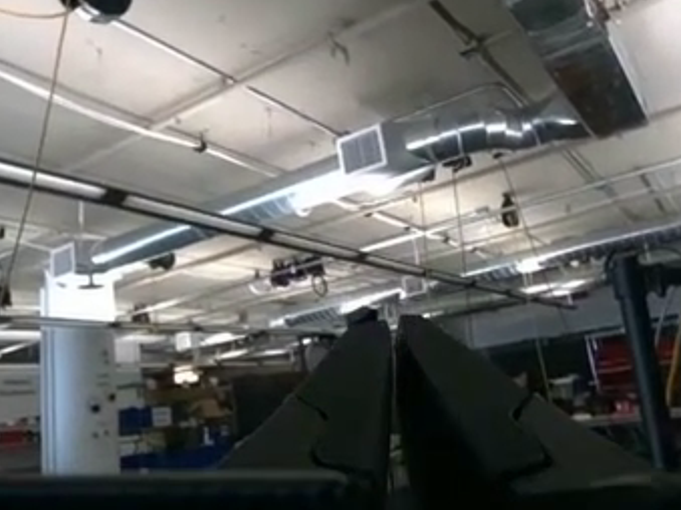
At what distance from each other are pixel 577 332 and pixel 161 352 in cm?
298.6

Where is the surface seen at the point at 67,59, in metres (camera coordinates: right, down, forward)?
(-1.228, -0.879, 2.861)

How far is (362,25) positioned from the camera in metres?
2.916

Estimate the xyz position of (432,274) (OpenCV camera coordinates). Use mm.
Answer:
(715, 145, 5088)

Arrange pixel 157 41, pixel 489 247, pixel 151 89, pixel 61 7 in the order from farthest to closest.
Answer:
pixel 489 247 > pixel 151 89 > pixel 157 41 > pixel 61 7

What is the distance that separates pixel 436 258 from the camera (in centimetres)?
516.8

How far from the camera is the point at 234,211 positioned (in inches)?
158.00

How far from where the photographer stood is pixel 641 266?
1.270 meters

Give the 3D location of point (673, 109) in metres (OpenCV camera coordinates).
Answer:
(1.996, -0.873, 3.856)

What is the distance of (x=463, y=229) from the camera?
4.996 metres

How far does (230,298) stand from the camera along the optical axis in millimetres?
5198

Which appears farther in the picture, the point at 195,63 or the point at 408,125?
the point at 408,125

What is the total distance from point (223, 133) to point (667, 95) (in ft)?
8.364

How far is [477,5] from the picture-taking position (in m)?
2.883

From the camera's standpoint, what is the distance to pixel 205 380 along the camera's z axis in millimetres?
4822

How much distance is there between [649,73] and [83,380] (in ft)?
13.689

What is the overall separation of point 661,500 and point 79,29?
3.062m

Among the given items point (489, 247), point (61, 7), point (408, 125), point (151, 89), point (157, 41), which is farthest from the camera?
point (489, 247)

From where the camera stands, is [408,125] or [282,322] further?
[282,322]

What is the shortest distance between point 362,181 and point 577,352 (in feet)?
6.388

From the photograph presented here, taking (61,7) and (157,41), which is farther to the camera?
(157,41)

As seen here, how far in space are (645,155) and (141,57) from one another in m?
3.338

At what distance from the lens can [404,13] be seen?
113.48 inches
